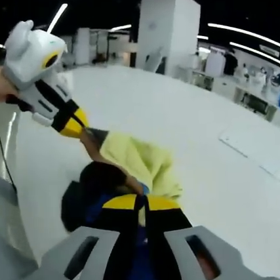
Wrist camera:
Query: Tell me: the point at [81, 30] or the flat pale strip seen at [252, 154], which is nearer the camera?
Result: The flat pale strip seen at [252, 154]
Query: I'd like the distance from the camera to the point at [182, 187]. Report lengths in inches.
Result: 10.6 in
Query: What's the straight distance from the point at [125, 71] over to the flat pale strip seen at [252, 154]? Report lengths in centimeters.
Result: 132.4 cm
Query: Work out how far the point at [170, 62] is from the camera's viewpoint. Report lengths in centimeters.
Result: 245.3 cm
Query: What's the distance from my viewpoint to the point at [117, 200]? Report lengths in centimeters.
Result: 9.6 cm
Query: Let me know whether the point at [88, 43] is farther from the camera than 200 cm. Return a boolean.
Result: True
